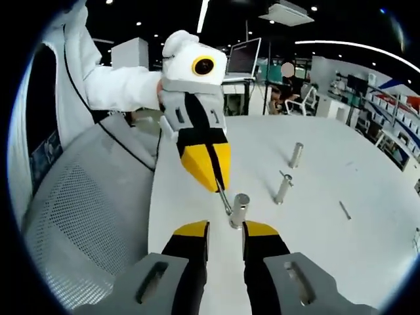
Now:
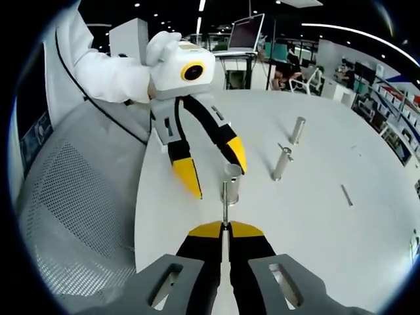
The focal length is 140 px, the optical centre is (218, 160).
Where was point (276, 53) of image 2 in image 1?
[272, 75]
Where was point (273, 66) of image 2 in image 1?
[270, 88]
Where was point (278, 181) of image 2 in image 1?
[280, 205]
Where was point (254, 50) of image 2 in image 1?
[252, 76]
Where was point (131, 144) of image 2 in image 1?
[139, 170]
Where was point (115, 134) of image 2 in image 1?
[124, 160]
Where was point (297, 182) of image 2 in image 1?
[298, 203]
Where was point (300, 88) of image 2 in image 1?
[296, 108]
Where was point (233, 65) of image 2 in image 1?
[231, 88]
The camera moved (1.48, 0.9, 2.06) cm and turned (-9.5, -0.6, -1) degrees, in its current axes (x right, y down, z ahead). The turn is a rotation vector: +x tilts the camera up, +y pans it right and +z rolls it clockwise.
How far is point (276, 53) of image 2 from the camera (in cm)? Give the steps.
In image 1: (272, 75)
Lens distortion: too large to triangulate
Estimated depth ≈ 128.0 cm
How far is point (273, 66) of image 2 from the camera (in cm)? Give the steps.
In image 1: (270, 88)
Lens distortion: too large to triangulate
Estimated depth ≈ 163.2 cm
